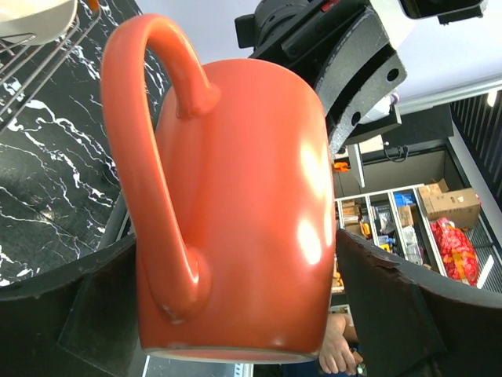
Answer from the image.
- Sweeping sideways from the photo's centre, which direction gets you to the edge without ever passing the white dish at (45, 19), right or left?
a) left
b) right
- b)
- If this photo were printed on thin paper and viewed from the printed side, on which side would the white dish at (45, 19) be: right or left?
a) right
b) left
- b)
